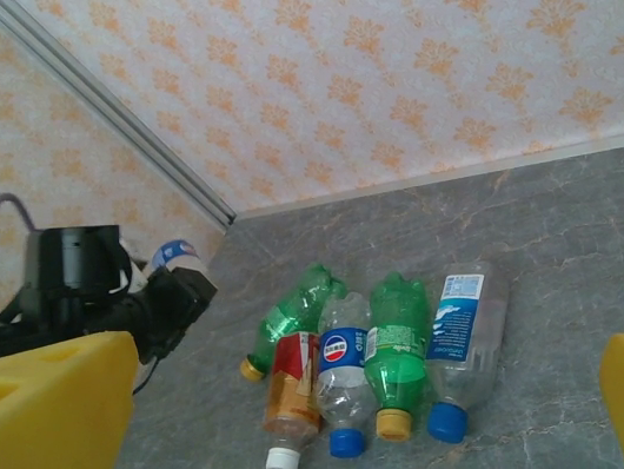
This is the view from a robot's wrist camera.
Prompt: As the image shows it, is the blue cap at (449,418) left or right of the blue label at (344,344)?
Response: right

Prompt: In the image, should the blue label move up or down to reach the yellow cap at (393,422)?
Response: down

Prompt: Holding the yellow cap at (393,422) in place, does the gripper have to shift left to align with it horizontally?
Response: No

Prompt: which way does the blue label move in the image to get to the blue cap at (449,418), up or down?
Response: down

